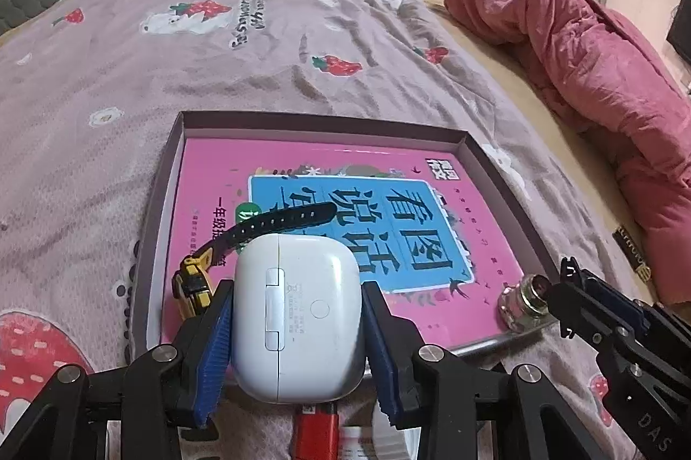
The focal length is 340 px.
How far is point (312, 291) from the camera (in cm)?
10.5
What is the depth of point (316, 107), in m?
0.367
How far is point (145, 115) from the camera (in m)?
0.303
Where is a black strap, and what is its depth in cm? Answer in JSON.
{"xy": [274, 224], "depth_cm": 23.1}
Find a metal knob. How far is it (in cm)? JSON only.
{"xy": [521, 308], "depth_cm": 19.9}
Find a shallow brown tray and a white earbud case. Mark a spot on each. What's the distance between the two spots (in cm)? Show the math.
Shallow brown tray: at (324, 121), depth: about 31.0 cm
White earbud case: at (298, 319), depth: about 10.0 cm
Difference in the image plane: about 11.5 cm
Depth difference = 31.0 - 10.0 = 21.0 cm
Straight-line distance = sqrt(difference in the image plane^2 + depth difference^2) = sqrt(11.5^2 + 21.0^2) = 23.9 cm
